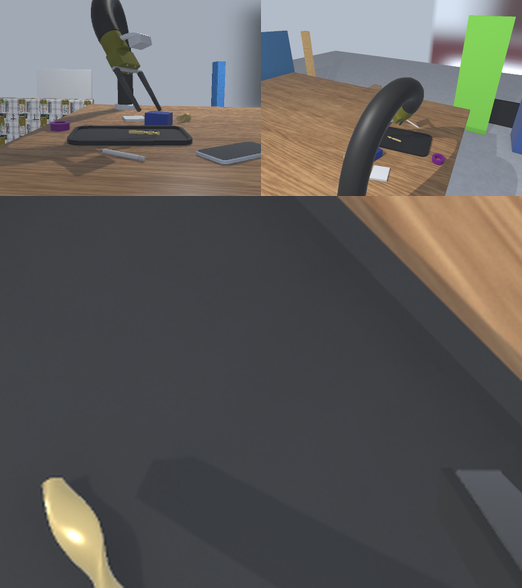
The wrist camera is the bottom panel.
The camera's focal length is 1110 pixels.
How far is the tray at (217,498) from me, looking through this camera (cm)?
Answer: 22.4 cm
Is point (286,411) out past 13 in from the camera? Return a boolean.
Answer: false
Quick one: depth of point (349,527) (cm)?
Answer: 22.7 cm
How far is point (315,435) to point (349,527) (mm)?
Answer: 20 mm
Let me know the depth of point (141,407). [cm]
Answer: 22.8 cm
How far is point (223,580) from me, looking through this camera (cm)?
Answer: 21.9 cm
